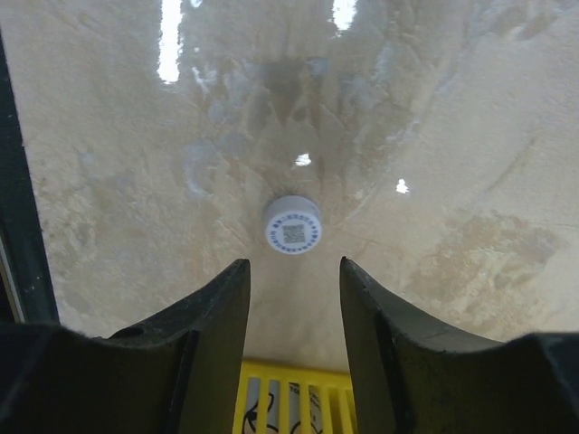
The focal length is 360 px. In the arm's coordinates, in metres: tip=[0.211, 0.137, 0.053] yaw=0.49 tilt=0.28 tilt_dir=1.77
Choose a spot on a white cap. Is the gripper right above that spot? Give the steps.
White cap: at (292, 217)
Where the gripper would land: (288, 215)
Offset right in the image ≈ 0.003 m
Offset up in the image ≈ -0.001 m
Image right, in the arm's axes = (cos(yaw), sin(yaw)) = (cos(0.49), sin(0.49)) = (0.882, 0.471)
Image up, in the arm's axes = (-sin(yaw), cos(yaw)) = (-0.471, 0.882)
Move = offset right × image right + offset up × image up = 0.003 × (0.882, 0.471) + (-0.001) × (-0.471, 0.882) = (0.003, 0.001) m
New position = tip + move = (0.211, 0.137) + (0.003, 0.001) = (0.214, 0.138) m
Distance to move = √(0.003² + 0.001²) = 0.003 m
Lined up (within 0.02 m)? 0.003 < 0.02, so yes
